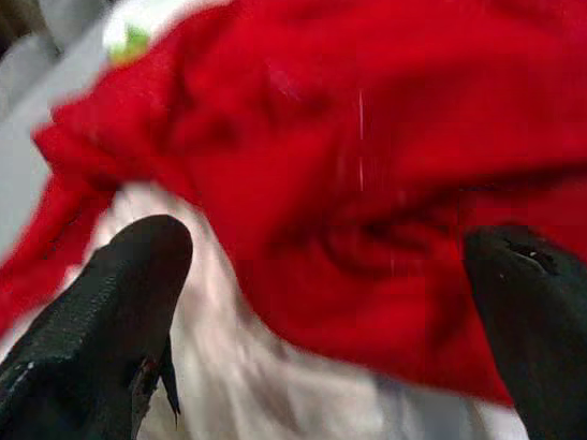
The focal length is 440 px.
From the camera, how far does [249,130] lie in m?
0.144

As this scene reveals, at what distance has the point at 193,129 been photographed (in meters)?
0.151

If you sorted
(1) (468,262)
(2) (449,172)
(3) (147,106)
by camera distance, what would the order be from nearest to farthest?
(1) (468,262) < (2) (449,172) < (3) (147,106)

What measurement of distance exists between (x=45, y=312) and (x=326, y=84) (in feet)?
0.341

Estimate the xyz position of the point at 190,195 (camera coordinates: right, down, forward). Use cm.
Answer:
(-3.5, -0.8, 14.7)

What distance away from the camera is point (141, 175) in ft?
0.517

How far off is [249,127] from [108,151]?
58 millimetres

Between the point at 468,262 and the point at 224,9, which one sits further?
the point at 224,9

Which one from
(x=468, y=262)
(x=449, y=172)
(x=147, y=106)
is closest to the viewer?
(x=468, y=262)

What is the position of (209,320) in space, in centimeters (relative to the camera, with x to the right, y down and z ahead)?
(-2.5, 3.0, 13.2)

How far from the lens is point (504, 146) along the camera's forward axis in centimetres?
12.4

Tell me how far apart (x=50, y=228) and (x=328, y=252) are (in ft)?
0.417

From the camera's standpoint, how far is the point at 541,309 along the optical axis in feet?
0.231

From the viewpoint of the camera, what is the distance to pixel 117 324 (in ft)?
0.220

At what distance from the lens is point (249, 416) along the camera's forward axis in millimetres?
123

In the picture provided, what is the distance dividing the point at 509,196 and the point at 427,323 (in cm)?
4.5

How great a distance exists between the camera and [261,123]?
0.144 m

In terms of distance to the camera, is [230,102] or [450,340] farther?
[230,102]

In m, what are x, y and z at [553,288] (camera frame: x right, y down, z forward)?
(0.041, 0.011, 0.069)

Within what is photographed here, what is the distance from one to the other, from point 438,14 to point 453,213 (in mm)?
74

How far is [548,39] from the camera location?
0.448ft

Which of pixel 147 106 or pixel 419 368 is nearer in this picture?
pixel 419 368

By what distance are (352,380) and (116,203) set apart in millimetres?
108
